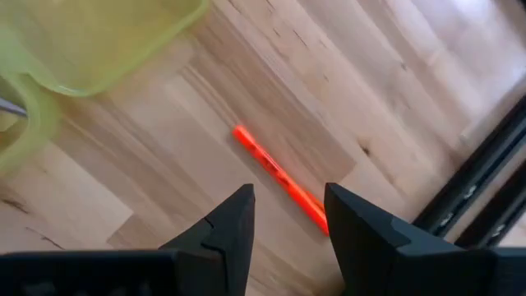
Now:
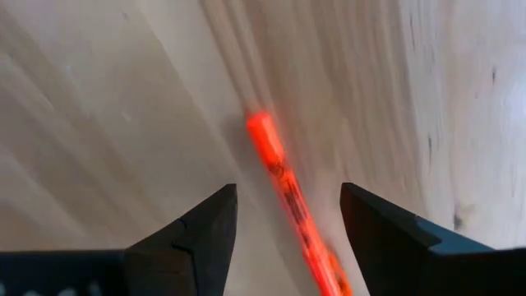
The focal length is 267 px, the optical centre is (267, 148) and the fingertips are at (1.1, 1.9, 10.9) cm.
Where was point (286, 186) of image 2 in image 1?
[260, 155]
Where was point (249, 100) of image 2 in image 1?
[231, 124]
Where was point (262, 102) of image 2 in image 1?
[236, 122]
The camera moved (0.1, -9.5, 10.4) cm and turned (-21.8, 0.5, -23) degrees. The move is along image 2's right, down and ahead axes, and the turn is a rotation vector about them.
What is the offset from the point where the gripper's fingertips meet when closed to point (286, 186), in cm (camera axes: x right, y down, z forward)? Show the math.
In image 1: (260, 155)
Lens distortion: small
Corrected for the turn = (260, 155) rotated by (21.8, -0.5, 23) degrees = (276, 48)
Shift in y = 48 - 186 = -138 px
Pixels from centre = 48 - 148 = -100 px
Depth = (focal length · move down - pixels from centre · move ahead) / shift = (267 · (-9.5) - (-100) · 10.4) / (-138) = (-2536.5 - (-1040)) / (-138) = -1496.5 / (-138) = 10.8 cm
Right of the camera = (x - centre x) · depth / focal length = (286 - 267) · 10.8 / 267 = 0.8 cm
Down from the camera = (y - centre y) · depth / focal length = (186 - 148) · 10.8 / 267 = 1.5 cm
Offset = (right, down, depth) - fingertips = (0.8, 1.5, 10.8) - (1.1, 1.9, 10.9) = (-0.3, -0.4, -0.1) cm
Between the fingers? yes
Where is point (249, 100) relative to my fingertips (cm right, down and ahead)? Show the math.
In image 1: (231, 124)
Lens distortion: small
Corrected for the turn = (231, 124) rotated by (21.8, -0.5, 23) degrees = (260, 0)
Shift in y = 0 - 100 = -100 px
Pixels from centre = 0 - 148 = -148 px
Depth = (focal length · move down - pixels from centre · move ahead) / shift = (267 · (-9.5) - (-148) · 10.4) / (-100) = (-2536.5 - (-1539.2)) / (-100) = -997.3 / (-100) = 10.0 cm
Right of the camera = (x - centre x) · depth / focal length = (249 - 267) · 10.0 / 267 = -0.7 cm
Down from the camera = (y - centre y) · depth / focal length = (100 - 148) · 10.0 / 267 = -1.8 cm
Offset = (right, down, depth) - fingertips = (-0.7, -1.8, 10.0) - (1.1, 1.9, 10.9) = (-1.8, -3.7, -0.9) cm
Between the fingers? no
